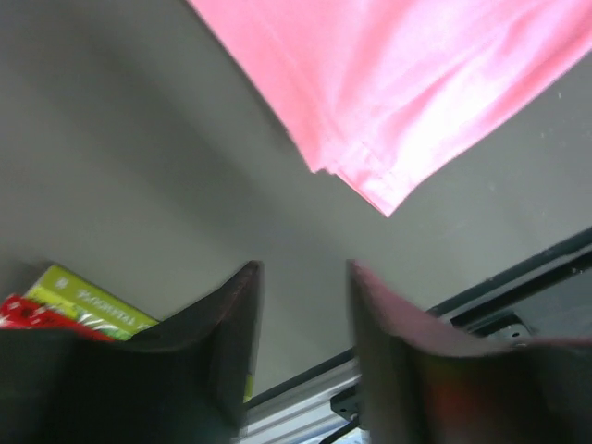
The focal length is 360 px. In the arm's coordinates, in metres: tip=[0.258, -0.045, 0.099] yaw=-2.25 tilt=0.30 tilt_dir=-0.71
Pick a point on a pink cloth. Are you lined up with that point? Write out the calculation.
Pink cloth: at (383, 88)
Where the gripper would land: (303, 175)
Gap right in the picture ~ 0.044 m
Gap up in the picture ~ 0.052 m
Picture right, in the arm's axes = (cos(yaw), sin(yaw)) = (cos(-2.25), sin(-2.25)) = (-0.628, -0.778)
Picture up, in the arm's axes = (-sin(yaw), cos(yaw)) = (0.778, -0.628)
Move = gap right * picture right + gap up * picture up = 0.044 * (-0.628, -0.778) + 0.052 * (0.778, -0.628) = (0.013, -0.067) m
New position = tip + move = (0.258, -0.045) + (0.013, -0.067) = (0.271, -0.112) m
Distance to move = sqrt(0.013**2 + (-0.067)**2) = 0.068 m
Lined up (within 0.02 m)? 0.068 >= 0.02, so no
